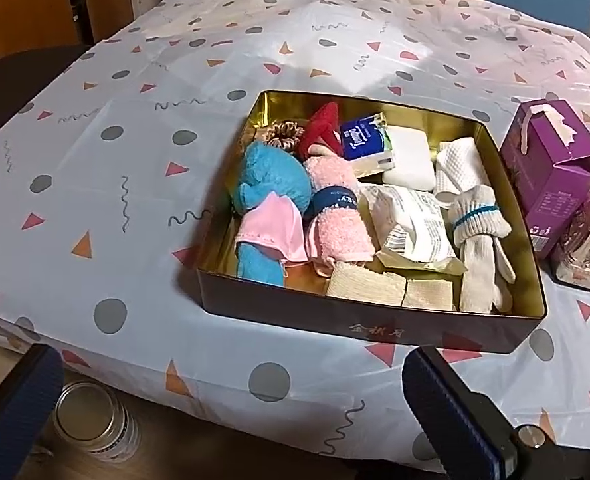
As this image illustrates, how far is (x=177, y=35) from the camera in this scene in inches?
27.89

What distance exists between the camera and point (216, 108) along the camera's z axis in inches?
20.78

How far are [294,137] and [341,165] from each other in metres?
0.084

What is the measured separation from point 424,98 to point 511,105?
18.6 cm

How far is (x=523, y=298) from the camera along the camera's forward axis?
0.317 metres

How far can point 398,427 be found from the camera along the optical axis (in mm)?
282

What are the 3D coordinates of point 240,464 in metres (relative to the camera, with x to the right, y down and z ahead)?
(-0.093, 0.440, 0.711)

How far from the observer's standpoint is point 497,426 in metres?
0.077

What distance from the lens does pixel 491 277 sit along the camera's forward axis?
0.331m

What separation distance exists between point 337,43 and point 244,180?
0.431 m

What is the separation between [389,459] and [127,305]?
0.251 m

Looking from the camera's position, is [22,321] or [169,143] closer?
[22,321]

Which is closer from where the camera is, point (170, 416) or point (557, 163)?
point (557, 163)

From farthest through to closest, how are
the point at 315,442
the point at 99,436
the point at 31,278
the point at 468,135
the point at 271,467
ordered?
the point at 271,467 > the point at 99,436 > the point at 468,135 > the point at 31,278 > the point at 315,442

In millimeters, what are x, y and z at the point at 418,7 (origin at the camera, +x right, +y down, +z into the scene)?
(348, -598, 918)

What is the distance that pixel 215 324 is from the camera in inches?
12.45

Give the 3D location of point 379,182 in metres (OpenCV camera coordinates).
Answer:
(0.092, -0.061, 0.438)

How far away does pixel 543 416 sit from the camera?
27.6 centimetres

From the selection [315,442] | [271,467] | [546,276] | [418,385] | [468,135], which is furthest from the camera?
[271,467]

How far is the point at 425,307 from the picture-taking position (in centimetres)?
30.7

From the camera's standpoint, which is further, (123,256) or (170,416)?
(170,416)

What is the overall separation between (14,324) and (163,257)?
16.5 cm

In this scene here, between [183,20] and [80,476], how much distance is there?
3.286 feet
